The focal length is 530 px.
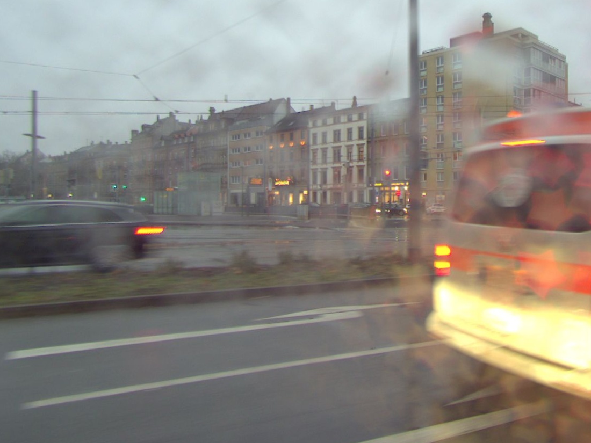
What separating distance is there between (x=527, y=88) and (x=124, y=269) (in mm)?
71090

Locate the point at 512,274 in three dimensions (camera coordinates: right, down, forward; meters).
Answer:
(1.53, 0.36, 3.63)

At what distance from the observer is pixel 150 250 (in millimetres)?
11800

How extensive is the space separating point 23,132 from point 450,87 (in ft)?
192

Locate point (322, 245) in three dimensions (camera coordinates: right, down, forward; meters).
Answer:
(0.61, 0.51, 11.80)

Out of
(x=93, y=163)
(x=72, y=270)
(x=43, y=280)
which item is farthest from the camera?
(x=93, y=163)

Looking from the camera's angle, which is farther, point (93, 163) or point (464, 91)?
point (464, 91)

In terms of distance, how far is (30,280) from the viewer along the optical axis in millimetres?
8727

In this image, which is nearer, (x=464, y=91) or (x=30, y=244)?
(x=30, y=244)

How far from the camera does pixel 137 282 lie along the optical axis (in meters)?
8.45

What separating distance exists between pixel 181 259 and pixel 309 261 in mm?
2598

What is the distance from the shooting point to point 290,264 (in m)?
10.1

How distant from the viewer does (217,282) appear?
8.15 metres

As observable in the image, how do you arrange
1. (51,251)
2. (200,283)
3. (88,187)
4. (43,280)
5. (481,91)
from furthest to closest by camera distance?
(481,91) > (88,187) > (51,251) > (43,280) > (200,283)

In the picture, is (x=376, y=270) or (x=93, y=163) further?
(x=93, y=163)

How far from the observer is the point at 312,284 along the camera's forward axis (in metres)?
8.11

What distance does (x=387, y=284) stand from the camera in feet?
27.7

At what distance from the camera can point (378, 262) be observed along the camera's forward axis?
11.0m

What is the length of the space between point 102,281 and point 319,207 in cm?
4348

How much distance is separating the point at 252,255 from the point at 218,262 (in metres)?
0.74

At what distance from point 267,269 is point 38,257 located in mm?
4627

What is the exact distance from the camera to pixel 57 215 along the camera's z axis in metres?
11.1

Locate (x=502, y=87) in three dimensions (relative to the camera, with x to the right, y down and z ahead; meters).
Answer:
(27.42, -17.07, 67.29)
